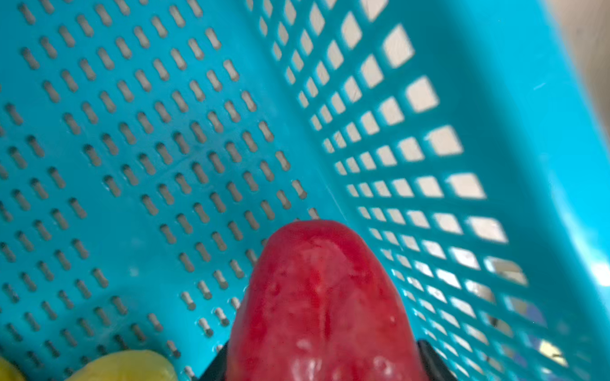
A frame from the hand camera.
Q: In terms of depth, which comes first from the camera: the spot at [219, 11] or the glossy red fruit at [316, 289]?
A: The glossy red fruit at [316, 289].
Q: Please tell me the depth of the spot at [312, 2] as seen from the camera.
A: 8.2 centimeters.
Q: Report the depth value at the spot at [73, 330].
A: 15.1 centimeters.
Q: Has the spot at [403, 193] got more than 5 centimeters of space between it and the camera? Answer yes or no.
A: Yes.
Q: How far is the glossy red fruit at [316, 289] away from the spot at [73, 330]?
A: 13.8 centimeters.
